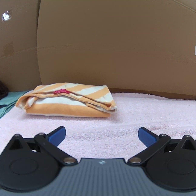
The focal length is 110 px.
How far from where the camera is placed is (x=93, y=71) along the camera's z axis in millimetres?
352

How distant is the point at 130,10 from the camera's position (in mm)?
243

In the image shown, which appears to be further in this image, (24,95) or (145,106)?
(145,106)

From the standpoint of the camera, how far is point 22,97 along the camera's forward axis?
24.5cm

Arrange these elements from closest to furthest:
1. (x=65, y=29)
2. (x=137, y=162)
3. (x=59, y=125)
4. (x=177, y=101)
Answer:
1. (x=137, y=162)
2. (x=59, y=125)
3. (x=65, y=29)
4. (x=177, y=101)

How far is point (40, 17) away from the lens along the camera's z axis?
245mm

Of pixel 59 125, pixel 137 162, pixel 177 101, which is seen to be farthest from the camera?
pixel 177 101

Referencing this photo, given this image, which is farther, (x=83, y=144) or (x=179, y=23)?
(x=179, y=23)

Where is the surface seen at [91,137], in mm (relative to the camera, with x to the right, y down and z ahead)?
(-12, 73, 200)

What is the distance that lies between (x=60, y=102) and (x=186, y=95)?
46.9 cm

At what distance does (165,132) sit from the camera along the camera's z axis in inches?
7.83

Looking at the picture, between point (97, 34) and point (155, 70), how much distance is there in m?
0.219

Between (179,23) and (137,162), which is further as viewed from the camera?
(179,23)

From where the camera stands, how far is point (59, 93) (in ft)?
0.867

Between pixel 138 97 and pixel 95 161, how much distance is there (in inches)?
12.46

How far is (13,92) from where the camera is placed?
0.414 metres

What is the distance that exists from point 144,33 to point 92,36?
15.8 centimetres

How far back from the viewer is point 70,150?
170 mm

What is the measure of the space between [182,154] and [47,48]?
1.301 feet

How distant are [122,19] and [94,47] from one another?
121mm

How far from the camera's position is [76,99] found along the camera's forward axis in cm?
26.3

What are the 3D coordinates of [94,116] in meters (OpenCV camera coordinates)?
(-0.008, 0.041, 0.252)

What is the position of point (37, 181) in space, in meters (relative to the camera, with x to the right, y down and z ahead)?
(-0.031, 0.042, 0.039)
